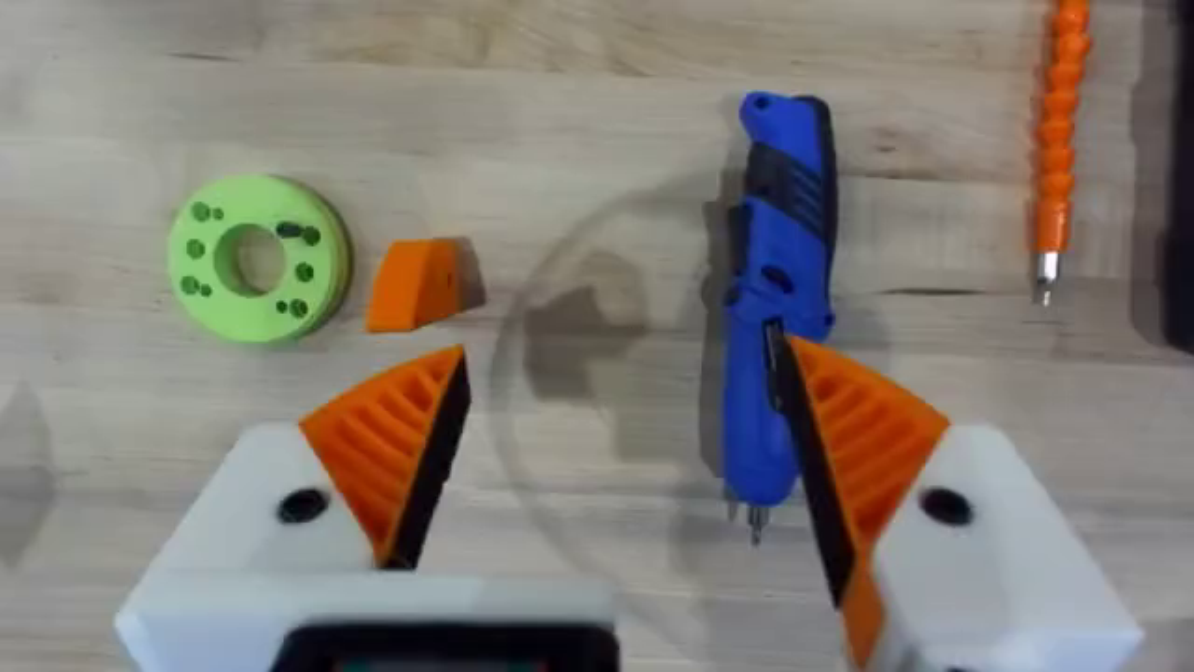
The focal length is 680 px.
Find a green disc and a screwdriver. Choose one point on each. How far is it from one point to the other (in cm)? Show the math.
Green disc: at (243, 204), depth ≈ 35.0 cm
Screwdriver: at (786, 213), depth ≈ 32.9 cm
Gap across the image ≈ 27.3 cm
Depth gap = 35.0 − 32.9 = 2.1 cm
Total distance = √(gap across the image² + depth gap²) = √(27.3² + 2.1²) = 27.4 cm
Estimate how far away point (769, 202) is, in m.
0.331
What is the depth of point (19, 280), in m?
0.376
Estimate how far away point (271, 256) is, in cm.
37.1
